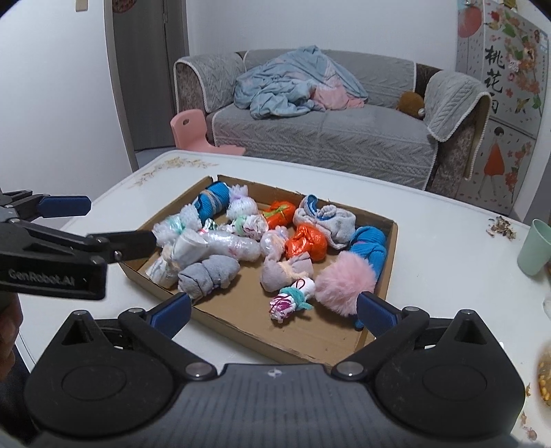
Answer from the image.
<question>Distance from camera to the spot at x=436, y=288: does it exceed 460mm? Write 1 for yes and 0 for no.</question>
<answer>0</answer>
<question>Which is closer to the camera if you compare the spot at x=144, y=203 and the spot at x=250, y=90?</question>
<answer>spot at x=144, y=203</answer>
<question>How far into the scene is the spot at x=458, y=397, counting from the camera in millimeters?</question>
<answer>38</answer>
<question>The spot at x=242, y=341 is how far from the spot at x=458, y=397 in millimeters?</question>
<answer>181</answer>
<question>Check the photo: how much farther is the spot at x=220, y=114 than the spot at x=242, y=341 in millimeters?</question>
<answer>870</answer>
<question>Give me the range from the camera to the spot at x=151, y=52. Answer in millimeters.</question>
<answer>1261</answer>
<question>distance between the spot at x=220, y=114 and the spot at x=250, y=90 in millimeters?</question>
<answer>183</answer>
